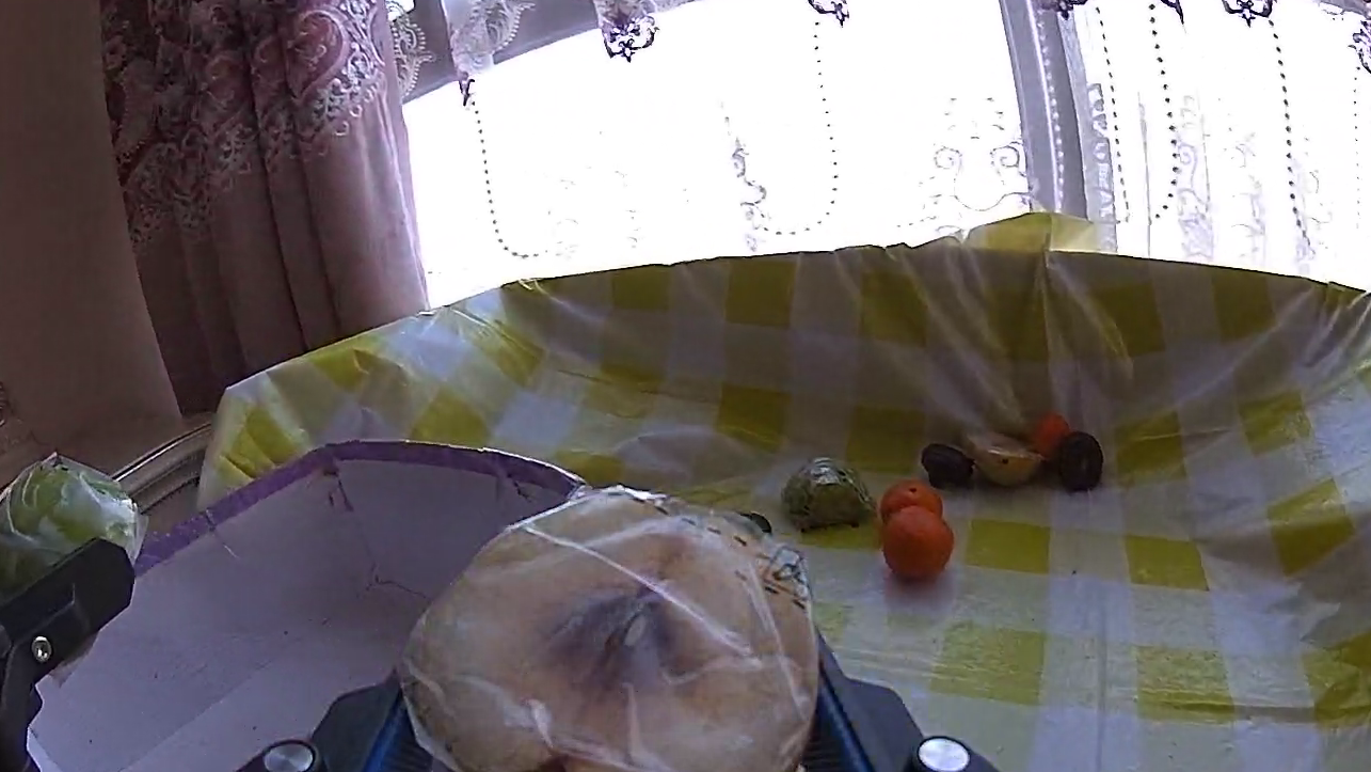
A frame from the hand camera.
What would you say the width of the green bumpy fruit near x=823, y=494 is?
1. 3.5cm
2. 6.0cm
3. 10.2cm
2
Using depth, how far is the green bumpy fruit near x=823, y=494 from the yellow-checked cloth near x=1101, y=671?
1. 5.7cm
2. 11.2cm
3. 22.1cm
3
